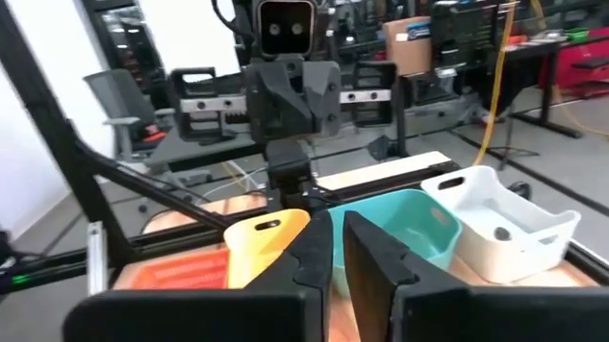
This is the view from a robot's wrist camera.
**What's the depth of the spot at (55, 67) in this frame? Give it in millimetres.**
Roughly 2764 millimetres from the viewpoint.

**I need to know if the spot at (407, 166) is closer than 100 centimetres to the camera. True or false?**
true

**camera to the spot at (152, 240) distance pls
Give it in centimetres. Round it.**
66 centimetres.

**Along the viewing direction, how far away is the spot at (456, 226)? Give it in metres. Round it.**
About 0.44 metres.

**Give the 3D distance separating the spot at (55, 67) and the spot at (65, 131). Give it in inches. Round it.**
Best guess: 118 inches.

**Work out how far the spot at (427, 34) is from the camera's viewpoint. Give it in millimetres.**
It's 2054 millimetres away.

